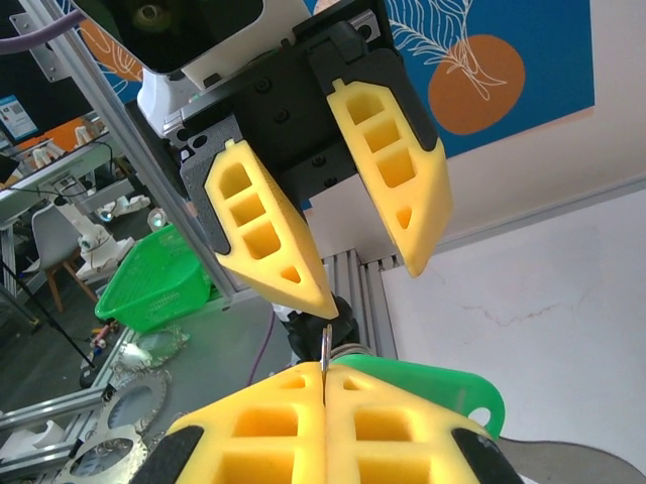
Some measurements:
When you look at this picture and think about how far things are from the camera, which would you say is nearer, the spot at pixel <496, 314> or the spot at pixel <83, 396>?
spot at pixel <496, 314>
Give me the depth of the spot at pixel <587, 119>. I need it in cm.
70.6
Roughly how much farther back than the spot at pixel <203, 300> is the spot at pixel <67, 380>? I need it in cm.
158.3
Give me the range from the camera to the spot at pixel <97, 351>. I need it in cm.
261.7
